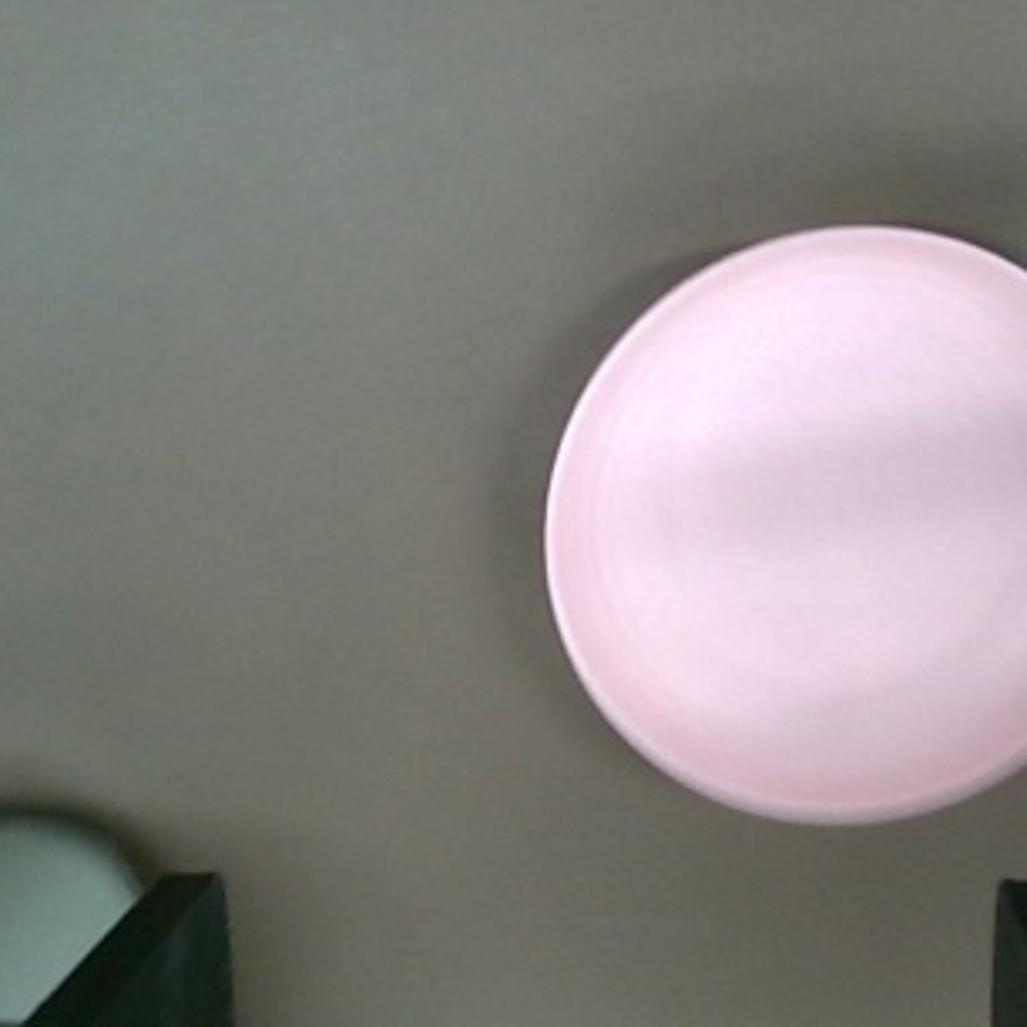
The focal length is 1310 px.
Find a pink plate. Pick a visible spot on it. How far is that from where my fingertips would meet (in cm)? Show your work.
Where the fingertips would meet: at (610, 959), depth ≈ 16.4 cm
Pink plate: at (854, 525), depth ≈ 44.5 cm
Forward = object depth - fingertip depth = 44.5 - 16.4 = 28.1 cm
Right of the fingertips ≈ 6.6 cm
Down from the fingertips ≈ -4.3 cm
Distance = √(forward² + right² + down²) = √(28.1² + 6.6² + (-4.3)²) = 29.2 cm
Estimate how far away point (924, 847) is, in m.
0.477
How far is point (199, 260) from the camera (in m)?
0.417
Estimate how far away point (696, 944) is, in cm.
48.1
